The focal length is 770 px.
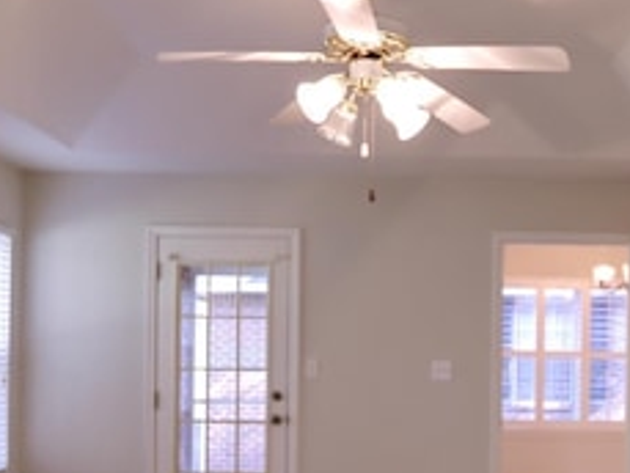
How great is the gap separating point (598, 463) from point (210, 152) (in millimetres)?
5055

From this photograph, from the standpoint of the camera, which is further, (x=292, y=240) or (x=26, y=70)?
(x=292, y=240)

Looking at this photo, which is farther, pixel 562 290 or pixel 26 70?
pixel 562 290

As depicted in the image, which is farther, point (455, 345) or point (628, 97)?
point (455, 345)

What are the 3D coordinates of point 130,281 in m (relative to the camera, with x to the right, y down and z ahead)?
(-1.09, 0.31, 4.84)

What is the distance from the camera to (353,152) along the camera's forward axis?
168 inches

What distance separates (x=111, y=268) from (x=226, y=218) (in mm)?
759

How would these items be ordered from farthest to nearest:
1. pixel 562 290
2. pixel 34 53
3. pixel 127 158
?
1. pixel 562 290
2. pixel 127 158
3. pixel 34 53

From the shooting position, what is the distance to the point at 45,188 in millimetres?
4965

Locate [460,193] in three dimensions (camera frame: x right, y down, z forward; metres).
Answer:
(0.91, -0.24, 4.71)

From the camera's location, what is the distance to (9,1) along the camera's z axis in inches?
126

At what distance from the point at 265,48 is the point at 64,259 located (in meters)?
2.10

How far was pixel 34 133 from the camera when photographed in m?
4.04

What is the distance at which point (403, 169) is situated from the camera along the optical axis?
4.53 m

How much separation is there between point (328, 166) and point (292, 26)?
4.12ft

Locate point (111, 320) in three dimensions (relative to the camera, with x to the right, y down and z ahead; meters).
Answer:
(-1.21, 0.54, 4.81)

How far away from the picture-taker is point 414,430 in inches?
180

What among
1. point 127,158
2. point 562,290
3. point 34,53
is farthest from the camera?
point 562,290

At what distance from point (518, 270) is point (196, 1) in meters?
5.06

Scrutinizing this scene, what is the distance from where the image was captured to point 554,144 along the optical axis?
408 centimetres

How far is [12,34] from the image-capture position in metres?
3.34

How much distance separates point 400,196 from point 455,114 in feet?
7.63

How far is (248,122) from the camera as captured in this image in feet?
13.6
